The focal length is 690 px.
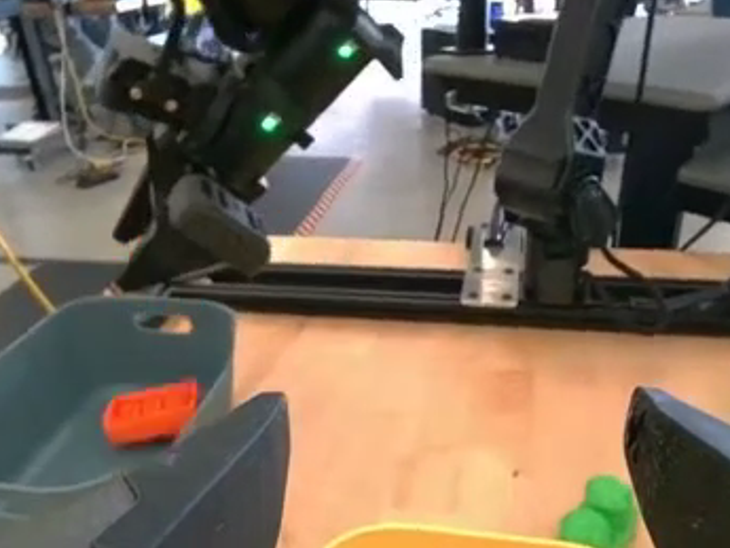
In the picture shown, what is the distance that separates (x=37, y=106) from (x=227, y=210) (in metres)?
4.55

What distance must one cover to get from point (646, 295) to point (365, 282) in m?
0.27

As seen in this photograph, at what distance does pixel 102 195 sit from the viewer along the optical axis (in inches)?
140.66

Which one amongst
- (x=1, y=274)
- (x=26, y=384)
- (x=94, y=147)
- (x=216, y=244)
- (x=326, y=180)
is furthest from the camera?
(x=94, y=147)

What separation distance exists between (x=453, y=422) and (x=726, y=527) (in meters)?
0.43

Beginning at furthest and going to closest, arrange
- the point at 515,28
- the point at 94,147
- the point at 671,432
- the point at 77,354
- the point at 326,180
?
the point at 94,147 > the point at 326,180 > the point at 515,28 > the point at 77,354 > the point at 671,432

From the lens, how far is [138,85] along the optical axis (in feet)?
1.18

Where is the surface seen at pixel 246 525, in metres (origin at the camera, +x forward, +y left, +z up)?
(0.089, 0.016, -0.033)

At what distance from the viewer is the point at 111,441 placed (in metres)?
0.48

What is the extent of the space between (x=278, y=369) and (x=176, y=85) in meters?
0.28

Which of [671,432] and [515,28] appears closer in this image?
[671,432]

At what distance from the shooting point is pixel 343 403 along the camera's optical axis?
0.53 metres

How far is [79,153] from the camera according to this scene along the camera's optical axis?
4049 millimetres

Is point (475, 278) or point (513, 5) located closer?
point (475, 278)

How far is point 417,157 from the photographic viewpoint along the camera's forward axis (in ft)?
12.47

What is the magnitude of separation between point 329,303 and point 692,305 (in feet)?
1.06

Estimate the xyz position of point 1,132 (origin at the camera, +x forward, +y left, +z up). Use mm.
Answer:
(4262, 2201, 853)

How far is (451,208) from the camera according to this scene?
3101mm

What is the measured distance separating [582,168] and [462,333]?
0.17 m

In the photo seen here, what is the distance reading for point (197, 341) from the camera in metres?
0.52

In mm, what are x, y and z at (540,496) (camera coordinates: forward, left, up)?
(425, -112, -142)

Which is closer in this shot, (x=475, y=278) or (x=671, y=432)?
(x=671, y=432)

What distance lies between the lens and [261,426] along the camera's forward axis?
3.72 inches
